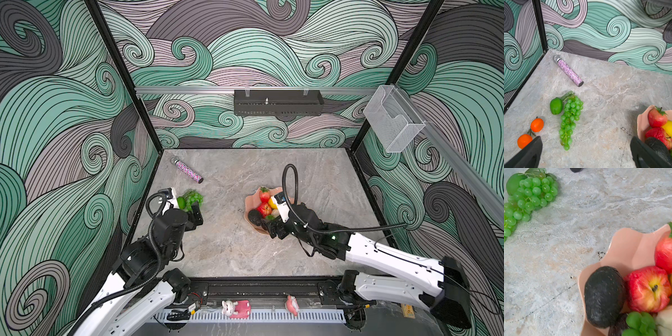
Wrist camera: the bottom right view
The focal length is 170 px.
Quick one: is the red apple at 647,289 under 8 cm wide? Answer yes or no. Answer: Yes
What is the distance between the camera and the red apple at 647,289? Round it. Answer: Looks like 23 cm.
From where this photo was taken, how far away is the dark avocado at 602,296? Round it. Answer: I'd estimate 21 cm.
